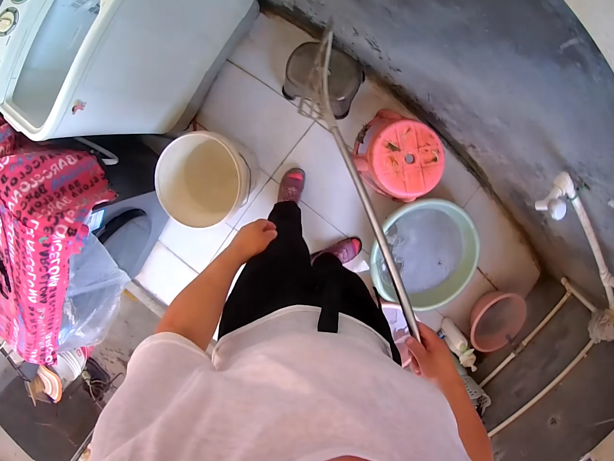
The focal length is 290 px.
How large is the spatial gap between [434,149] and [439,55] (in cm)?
36.6

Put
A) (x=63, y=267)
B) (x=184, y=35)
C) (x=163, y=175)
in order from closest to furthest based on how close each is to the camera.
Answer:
(x=63, y=267) < (x=184, y=35) < (x=163, y=175)

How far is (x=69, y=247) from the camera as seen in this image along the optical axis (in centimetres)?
52.0

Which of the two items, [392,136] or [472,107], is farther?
[392,136]

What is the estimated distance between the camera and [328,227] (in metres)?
1.257

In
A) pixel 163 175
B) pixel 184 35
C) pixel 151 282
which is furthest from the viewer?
pixel 151 282

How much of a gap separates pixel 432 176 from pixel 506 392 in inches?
43.51

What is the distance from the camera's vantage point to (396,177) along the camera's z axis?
37.00 inches

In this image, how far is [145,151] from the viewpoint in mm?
1372

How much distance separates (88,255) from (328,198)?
3.025 ft

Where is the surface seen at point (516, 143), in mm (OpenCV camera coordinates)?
(598, -250, 653)

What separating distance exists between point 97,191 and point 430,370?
0.881 meters

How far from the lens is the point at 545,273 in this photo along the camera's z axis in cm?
119.1

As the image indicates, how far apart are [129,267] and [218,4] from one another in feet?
3.656

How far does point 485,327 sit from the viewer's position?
1.304m

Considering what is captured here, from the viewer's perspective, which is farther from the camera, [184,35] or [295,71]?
[295,71]

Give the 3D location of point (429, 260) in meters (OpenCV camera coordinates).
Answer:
(0.548, 0.132, 1.230)

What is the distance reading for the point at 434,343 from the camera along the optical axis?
0.454 m

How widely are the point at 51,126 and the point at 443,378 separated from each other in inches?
35.95

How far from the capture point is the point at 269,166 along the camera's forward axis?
47.68 inches

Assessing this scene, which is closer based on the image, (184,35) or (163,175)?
(184,35)

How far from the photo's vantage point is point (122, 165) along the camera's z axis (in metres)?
1.194

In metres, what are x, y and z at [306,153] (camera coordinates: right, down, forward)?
(-0.003, -0.319, 1.190)
